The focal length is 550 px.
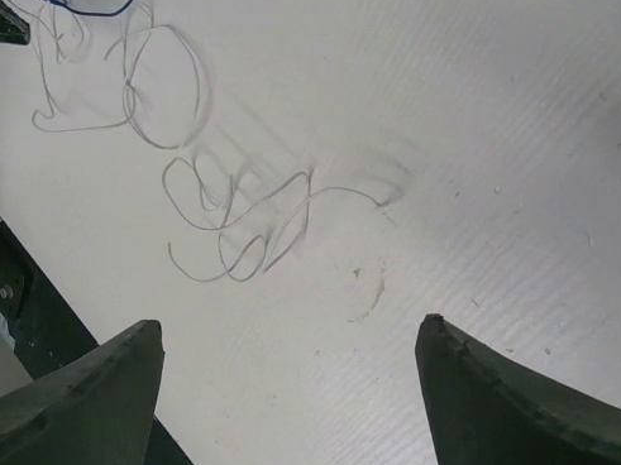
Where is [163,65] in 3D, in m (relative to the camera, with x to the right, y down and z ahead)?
(-0.095, -0.107, 0.353)

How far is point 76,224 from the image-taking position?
449 millimetres

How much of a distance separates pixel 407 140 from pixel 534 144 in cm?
5.8

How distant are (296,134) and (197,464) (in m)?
0.278

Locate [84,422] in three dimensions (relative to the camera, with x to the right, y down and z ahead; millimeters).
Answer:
(-39, 32, 90)

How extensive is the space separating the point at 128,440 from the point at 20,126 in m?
0.431

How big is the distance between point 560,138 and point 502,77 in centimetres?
3.6

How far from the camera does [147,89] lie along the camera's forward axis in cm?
36.6

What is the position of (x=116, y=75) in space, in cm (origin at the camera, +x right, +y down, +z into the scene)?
(-13.5, -10.9, 38.1)

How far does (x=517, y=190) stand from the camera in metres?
0.245

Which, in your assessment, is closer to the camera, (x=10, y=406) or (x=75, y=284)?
(x=10, y=406)

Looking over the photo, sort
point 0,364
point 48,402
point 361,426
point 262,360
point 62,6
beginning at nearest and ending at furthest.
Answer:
1. point 48,402
2. point 361,426
3. point 262,360
4. point 62,6
5. point 0,364

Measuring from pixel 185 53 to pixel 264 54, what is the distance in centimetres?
6.3

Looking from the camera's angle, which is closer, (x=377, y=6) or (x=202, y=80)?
(x=377, y=6)

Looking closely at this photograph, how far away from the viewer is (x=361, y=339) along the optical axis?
1.012 feet

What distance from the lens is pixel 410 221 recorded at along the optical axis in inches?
10.93

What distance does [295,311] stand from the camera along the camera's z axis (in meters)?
0.332

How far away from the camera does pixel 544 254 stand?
0.244 m

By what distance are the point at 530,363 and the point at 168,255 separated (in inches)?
9.81

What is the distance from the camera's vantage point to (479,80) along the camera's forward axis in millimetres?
245

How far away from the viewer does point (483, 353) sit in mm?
112

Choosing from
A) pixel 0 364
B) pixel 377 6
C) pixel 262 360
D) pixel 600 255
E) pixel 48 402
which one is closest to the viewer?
pixel 48 402

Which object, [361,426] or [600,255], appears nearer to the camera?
[600,255]
